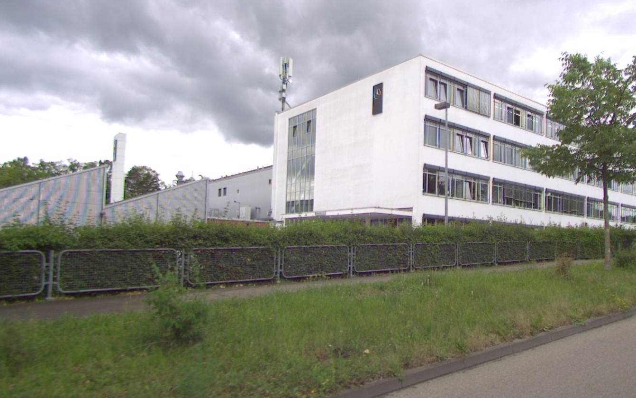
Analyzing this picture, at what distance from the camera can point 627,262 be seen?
42.9 feet

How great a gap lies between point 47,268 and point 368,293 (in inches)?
246

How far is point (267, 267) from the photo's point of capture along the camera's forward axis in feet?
38.9

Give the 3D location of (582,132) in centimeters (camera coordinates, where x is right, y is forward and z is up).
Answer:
(766, 1325, 185)

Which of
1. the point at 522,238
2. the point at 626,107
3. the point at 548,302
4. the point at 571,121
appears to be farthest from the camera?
the point at 522,238

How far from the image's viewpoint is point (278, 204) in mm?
52487

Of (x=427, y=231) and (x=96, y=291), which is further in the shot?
(x=427, y=231)

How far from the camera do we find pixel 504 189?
41.7 m

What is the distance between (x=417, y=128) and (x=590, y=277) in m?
26.2

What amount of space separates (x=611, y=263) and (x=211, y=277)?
10.7 m

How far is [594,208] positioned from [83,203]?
51758 millimetres

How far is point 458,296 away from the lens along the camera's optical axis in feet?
24.2

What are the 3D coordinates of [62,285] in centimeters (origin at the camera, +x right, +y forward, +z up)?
(-518, 985, -171)

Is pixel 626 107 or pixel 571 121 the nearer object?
pixel 626 107

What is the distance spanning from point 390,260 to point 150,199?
3357cm

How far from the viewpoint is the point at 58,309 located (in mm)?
7719

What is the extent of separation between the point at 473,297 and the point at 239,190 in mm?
55550

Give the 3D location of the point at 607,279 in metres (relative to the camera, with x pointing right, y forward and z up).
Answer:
(6.69, 10.39, -1.78)

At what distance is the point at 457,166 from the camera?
3788cm

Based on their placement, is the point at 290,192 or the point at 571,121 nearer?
the point at 571,121

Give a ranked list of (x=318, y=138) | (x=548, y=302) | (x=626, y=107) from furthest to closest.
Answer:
(x=318, y=138)
(x=626, y=107)
(x=548, y=302)

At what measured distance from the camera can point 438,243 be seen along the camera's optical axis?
15.8 metres

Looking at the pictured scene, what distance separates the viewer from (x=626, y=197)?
56114 mm
